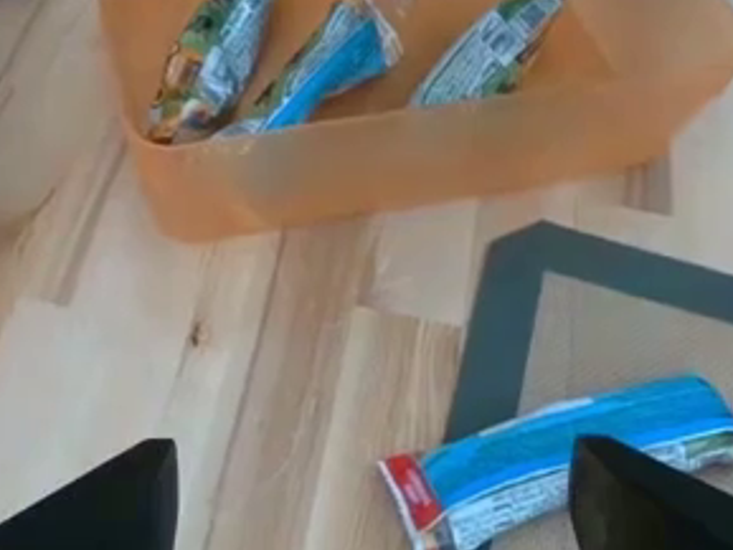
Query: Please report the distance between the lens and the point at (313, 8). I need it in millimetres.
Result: 429
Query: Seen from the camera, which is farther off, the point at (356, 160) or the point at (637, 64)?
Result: point at (637, 64)
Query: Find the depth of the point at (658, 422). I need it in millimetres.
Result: 300
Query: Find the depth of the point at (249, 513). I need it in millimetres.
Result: 283
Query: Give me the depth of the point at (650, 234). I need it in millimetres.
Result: 377
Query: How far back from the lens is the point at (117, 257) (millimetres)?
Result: 335
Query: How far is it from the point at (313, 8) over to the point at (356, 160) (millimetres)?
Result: 141
